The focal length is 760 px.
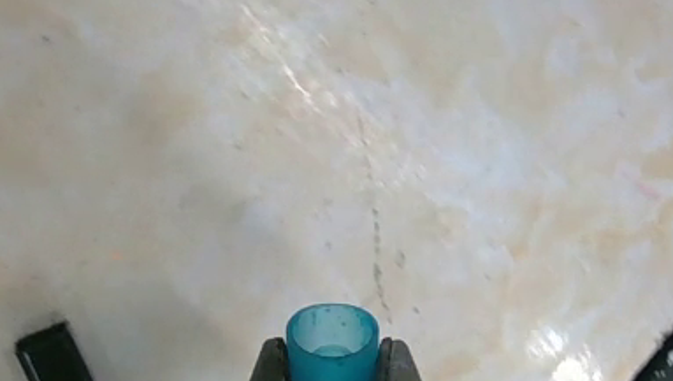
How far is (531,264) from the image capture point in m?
0.23

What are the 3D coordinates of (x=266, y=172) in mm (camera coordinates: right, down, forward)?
(-18, -4, 197)

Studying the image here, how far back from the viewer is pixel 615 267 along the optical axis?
0.24m

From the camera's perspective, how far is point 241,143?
0.19 m

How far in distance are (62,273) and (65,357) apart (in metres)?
0.02

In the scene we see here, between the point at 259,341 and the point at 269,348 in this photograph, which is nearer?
the point at 269,348

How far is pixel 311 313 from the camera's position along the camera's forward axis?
13.9cm

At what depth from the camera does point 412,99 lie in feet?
0.69

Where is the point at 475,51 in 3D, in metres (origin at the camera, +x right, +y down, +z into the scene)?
(0.039, -0.038, 0.217)

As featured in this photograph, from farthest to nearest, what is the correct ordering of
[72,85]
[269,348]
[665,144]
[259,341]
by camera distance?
[665,144]
[259,341]
[72,85]
[269,348]

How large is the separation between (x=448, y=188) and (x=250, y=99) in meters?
0.06

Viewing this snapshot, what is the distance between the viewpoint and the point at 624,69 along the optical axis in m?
0.24

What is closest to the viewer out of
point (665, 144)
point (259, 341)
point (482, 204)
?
point (259, 341)

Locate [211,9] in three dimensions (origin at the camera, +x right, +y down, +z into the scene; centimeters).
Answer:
(-3.0, -4.4, 18.9)

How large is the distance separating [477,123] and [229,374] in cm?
9.8

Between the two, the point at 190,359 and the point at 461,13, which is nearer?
the point at 190,359

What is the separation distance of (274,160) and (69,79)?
5.3cm

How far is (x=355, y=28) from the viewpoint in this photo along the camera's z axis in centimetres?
20.3

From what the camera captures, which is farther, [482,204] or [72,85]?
[482,204]

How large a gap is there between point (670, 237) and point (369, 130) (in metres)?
0.11

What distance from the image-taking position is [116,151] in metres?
0.18

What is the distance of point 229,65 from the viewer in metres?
0.19

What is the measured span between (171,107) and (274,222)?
39mm
